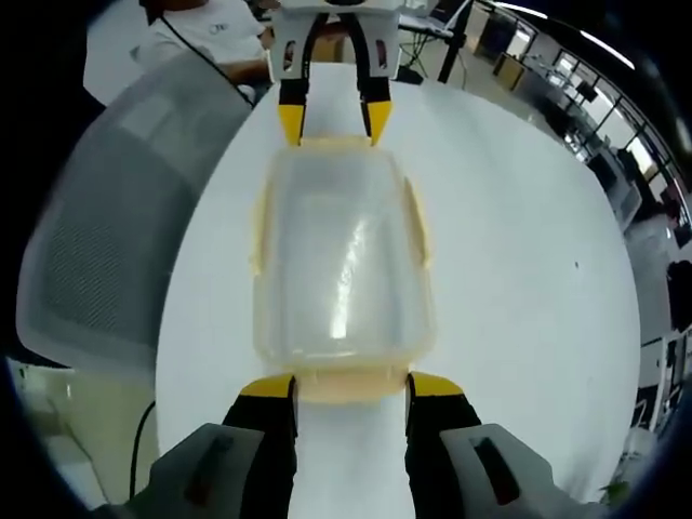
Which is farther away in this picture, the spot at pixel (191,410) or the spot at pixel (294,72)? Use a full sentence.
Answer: Out of the spot at pixel (191,410) and the spot at pixel (294,72), the one further from the camera is the spot at pixel (191,410).
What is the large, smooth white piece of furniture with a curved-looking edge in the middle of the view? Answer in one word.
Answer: Table
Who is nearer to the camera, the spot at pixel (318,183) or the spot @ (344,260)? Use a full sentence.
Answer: Depth-wise, of the spot at pixel (318,183) and the spot @ (344,260), the nearer is the spot @ (344,260).
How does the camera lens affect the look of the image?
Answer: Wide fisheye distortion, dark corners
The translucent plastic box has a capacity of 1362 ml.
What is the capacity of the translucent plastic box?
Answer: 1362 ml
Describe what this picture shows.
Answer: Two grippers with yellow-tipped fingers are at opposite ends of a translucent plastic box on a white table, with an office-like room in the background.
